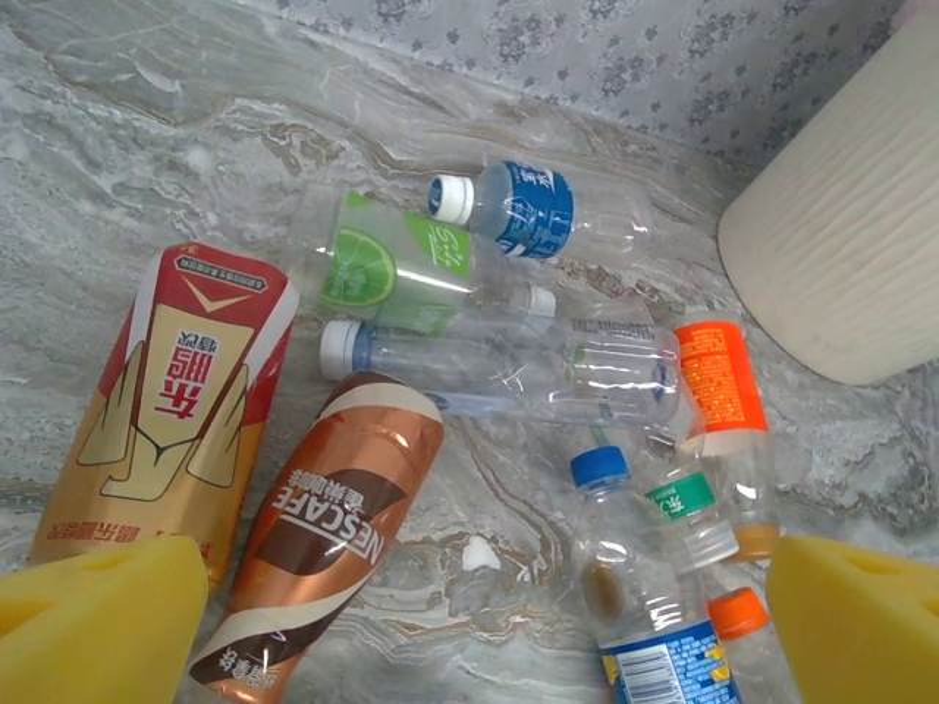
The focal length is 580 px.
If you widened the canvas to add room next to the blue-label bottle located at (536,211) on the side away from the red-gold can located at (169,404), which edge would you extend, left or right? Right.
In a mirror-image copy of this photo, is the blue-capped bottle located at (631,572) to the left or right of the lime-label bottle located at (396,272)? Left.
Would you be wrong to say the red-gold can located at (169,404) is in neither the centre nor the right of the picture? No.
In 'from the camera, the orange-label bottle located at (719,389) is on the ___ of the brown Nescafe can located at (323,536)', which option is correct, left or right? Right.
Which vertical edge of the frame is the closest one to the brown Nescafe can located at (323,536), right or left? Left.
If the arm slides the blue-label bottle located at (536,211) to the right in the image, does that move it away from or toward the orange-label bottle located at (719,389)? Toward.
